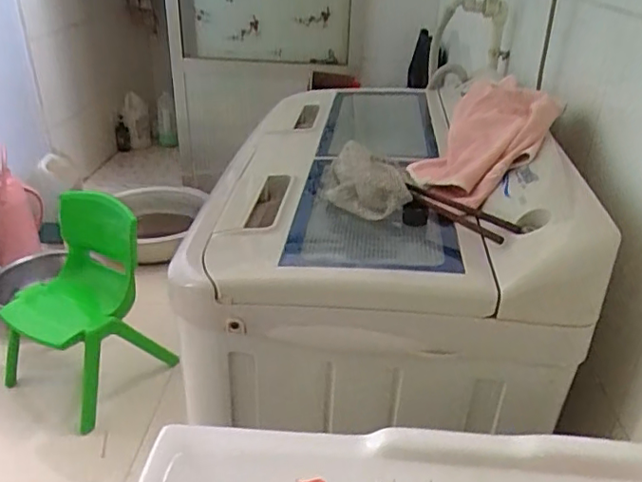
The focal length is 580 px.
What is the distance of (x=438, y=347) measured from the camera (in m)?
0.571

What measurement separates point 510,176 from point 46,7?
72.60 inches

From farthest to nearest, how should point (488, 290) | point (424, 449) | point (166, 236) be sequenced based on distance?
point (166, 236) → point (488, 290) → point (424, 449)

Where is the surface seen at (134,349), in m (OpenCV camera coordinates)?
(-0.556, 0.324, 1.717)

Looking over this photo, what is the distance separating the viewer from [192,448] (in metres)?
0.507

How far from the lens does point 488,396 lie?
613mm

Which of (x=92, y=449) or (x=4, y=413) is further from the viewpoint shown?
(x=4, y=413)

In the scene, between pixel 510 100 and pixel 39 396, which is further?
pixel 39 396

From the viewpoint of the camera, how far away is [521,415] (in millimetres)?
626

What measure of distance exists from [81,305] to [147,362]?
302 mm

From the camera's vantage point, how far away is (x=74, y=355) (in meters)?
1.801

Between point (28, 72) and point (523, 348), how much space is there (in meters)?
2.196

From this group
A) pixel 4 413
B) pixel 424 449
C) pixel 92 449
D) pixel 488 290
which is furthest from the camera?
pixel 4 413

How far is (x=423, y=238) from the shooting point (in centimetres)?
67.1

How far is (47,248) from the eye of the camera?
2381 millimetres

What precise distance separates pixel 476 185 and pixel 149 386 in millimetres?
1402

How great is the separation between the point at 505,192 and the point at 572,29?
35.5cm

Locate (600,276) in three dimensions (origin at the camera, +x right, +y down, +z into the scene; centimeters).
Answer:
(25.4, 3.2, 52.3)

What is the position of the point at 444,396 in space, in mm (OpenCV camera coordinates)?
(135, 169, 626)

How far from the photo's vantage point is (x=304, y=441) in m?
0.513

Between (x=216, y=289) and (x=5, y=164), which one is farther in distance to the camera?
(x=5, y=164)

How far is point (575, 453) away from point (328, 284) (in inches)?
10.29

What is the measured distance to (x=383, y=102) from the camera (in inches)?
43.07
